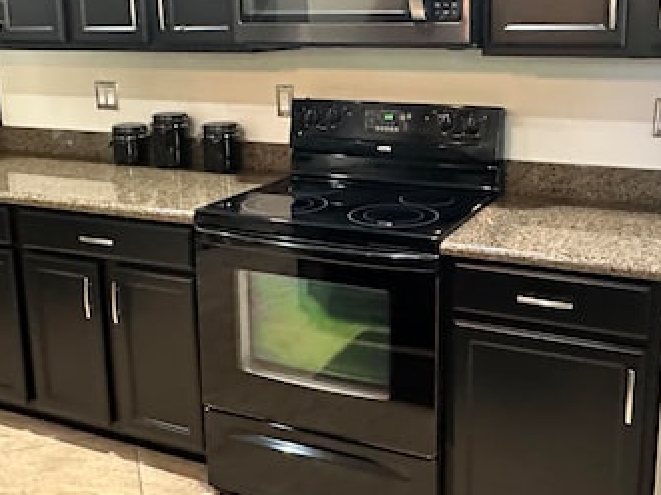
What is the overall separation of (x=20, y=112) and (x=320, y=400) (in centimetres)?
215

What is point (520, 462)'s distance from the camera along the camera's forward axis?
2103 mm

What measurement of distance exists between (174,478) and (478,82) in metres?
1.70

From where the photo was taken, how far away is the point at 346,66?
2.70 metres

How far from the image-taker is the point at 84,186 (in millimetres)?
2830

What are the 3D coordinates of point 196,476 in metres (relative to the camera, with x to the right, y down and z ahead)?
(-0.45, 0.77, 2.69)

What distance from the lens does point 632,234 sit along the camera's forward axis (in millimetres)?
2034

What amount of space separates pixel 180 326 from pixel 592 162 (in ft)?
4.77

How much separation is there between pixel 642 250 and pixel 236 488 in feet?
4.89

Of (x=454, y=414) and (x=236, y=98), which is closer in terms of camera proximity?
(x=454, y=414)

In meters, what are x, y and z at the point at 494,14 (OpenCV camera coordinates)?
(0.48, -0.69, 2.11)

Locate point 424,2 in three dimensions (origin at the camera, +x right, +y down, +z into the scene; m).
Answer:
(0.27, -0.70, 2.05)

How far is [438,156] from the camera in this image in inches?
100

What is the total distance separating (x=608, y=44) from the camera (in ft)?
6.56

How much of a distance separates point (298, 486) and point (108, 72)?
1.90m

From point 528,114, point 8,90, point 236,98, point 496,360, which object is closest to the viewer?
point 496,360

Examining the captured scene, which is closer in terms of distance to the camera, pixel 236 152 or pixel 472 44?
pixel 472 44

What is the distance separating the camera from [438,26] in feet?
6.80

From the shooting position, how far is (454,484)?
222 centimetres

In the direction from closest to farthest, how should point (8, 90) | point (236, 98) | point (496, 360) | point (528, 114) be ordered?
1. point (496, 360)
2. point (528, 114)
3. point (236, 98)
4. point (8, 90)

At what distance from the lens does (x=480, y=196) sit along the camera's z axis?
2.45m

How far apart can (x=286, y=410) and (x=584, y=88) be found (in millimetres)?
1385

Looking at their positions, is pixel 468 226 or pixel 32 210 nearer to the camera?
pixel 468 226
